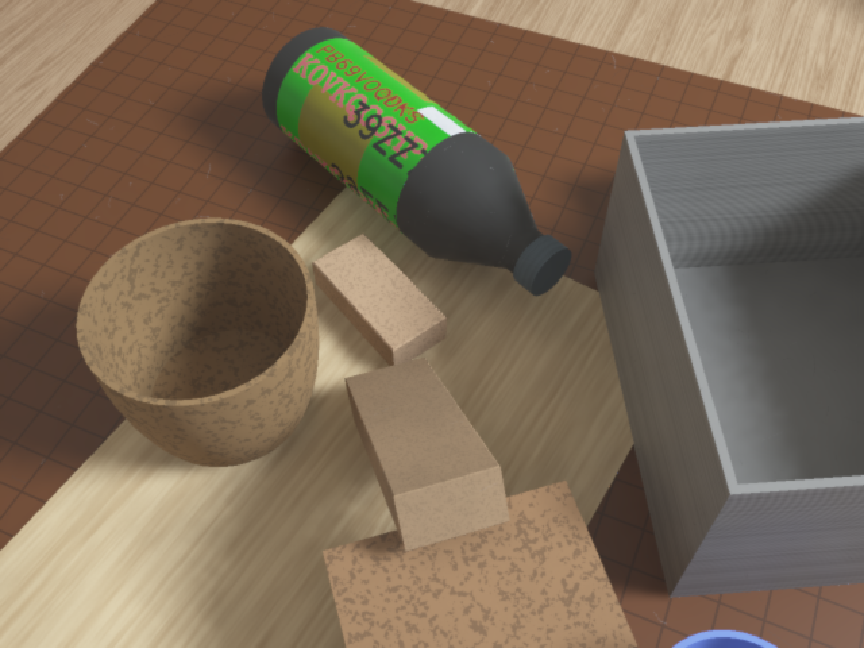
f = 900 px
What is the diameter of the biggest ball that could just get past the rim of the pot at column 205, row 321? 0.10 metres
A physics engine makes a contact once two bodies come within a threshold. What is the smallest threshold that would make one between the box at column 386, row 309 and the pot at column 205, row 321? 0.03 metres
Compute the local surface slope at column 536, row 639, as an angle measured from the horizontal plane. 0 degrees
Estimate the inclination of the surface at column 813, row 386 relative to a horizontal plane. 0 degrees
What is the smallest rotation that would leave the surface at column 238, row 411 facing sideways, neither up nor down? 1 degree
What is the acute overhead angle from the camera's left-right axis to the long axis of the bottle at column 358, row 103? 48 degrees
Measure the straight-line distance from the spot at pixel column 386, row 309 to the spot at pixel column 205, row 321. 0.10 metres
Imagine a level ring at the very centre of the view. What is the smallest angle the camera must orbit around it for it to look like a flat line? 54 degrees
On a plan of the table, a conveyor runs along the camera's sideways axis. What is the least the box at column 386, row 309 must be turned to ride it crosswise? 37 degrees
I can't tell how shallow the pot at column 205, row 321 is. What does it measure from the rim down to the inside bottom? 0.07 metres
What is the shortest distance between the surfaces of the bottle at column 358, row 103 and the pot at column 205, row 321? 0.07 metres
